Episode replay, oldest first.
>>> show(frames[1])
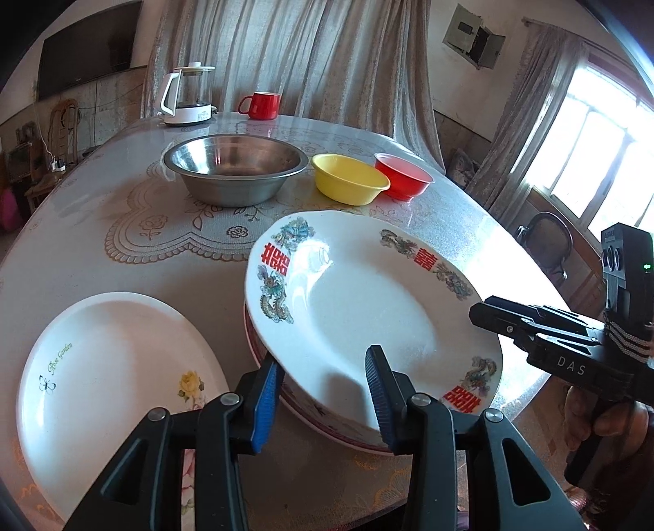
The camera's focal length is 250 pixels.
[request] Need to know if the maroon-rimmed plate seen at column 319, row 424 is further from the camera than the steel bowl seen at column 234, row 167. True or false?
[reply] False.
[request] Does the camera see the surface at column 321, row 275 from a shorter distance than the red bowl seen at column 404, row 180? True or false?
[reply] True.
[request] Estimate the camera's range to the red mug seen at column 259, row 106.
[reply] 57.7 cm.
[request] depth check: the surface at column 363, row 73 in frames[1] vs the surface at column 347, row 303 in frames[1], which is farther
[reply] The surface at column 363, row 73 in frames[1].
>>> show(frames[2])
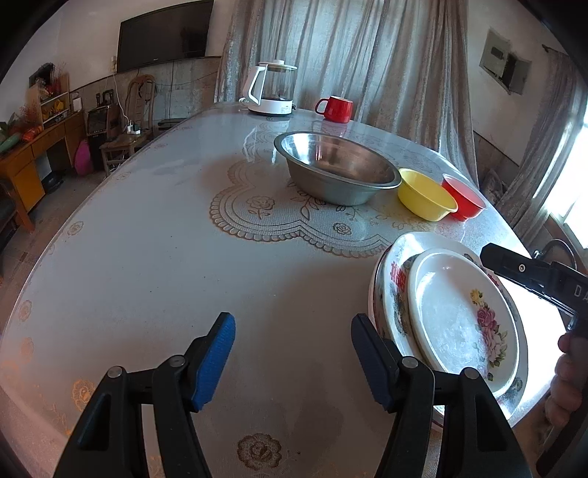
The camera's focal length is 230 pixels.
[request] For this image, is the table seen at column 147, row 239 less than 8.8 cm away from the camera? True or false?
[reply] False.
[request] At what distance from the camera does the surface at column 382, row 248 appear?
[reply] 23.7 cm.
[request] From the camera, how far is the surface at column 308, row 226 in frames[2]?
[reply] 23.8 cm.
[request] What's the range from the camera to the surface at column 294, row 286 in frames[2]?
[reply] 18.2 cm.
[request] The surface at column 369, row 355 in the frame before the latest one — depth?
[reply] 11.2 cm.
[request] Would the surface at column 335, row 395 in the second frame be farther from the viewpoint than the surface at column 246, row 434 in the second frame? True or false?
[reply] True.
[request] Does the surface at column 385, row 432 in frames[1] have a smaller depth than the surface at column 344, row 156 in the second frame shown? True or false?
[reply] True.
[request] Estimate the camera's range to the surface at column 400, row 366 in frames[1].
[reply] 16.4 cm.
